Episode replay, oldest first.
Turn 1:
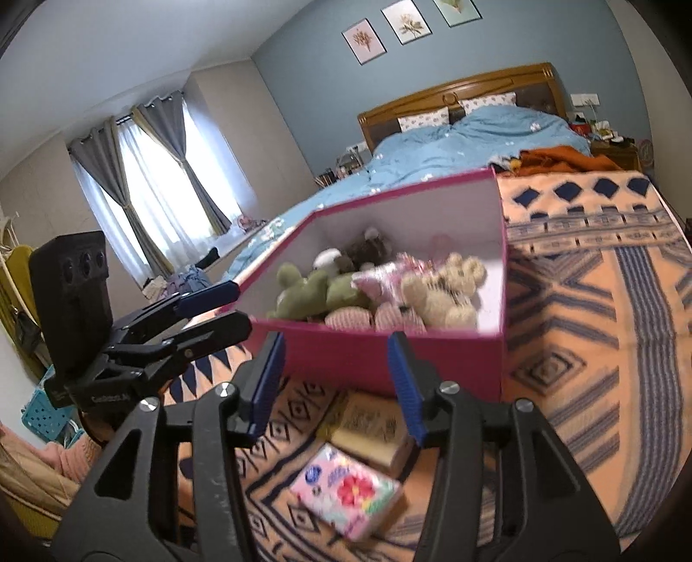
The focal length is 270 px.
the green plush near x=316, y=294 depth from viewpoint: 0.3m
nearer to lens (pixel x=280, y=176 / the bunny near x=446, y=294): the bunny near x=446, y=294
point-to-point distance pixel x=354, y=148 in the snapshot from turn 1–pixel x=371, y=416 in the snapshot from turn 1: 2.5m
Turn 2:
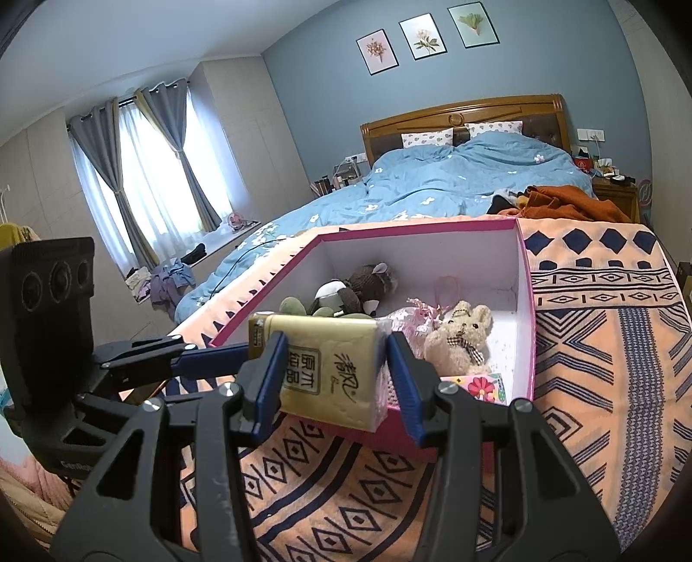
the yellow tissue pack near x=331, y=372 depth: 0.1m
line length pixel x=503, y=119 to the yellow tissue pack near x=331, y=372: 2.0m
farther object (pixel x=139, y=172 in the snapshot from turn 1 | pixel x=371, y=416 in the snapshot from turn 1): pixel x=139, y=172 in the snapshot from turn 1
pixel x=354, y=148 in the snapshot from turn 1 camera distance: 2.4m
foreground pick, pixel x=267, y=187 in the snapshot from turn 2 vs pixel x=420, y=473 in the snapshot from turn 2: pixel x=420, y=473 in the snapshot from turn 2
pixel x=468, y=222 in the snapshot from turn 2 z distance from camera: 0.3m
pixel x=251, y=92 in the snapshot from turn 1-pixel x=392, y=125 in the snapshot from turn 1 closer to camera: pixel x=392, y=125 in the snapshot from turn 1
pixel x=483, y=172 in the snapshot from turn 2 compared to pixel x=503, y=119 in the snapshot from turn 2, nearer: pixel x=483, y=172 in the snapshot from turn 2
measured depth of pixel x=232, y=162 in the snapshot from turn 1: 2.3m
